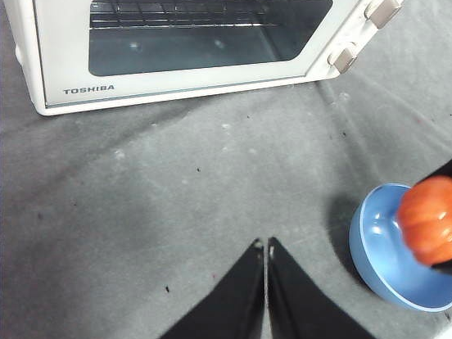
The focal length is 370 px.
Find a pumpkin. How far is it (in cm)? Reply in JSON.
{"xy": [443, 223], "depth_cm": 30.4}
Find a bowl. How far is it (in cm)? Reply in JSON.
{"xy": [386, 265], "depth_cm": 43.2}
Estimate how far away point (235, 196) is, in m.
0.40
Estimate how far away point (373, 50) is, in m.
0.64
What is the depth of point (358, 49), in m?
0.47
